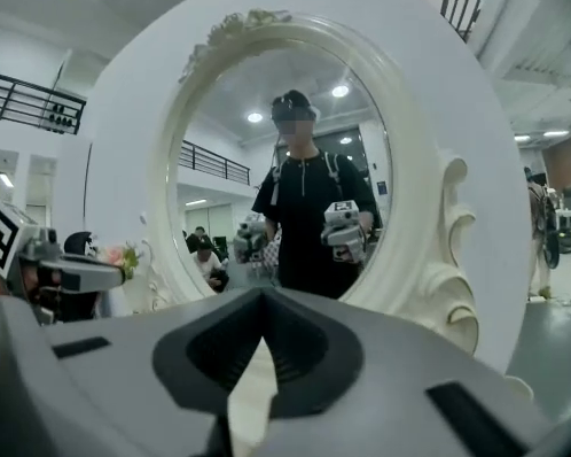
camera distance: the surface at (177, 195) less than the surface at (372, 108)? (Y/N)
N
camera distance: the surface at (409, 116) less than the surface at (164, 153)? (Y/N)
Y
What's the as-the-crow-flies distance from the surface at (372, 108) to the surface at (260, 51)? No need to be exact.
about 28 cm
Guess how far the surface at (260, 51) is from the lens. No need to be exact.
about 26 cm
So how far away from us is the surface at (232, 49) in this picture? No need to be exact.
about 26 cm
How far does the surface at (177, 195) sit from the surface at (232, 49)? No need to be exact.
about 38 cm
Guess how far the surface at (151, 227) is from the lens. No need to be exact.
about 34 cm
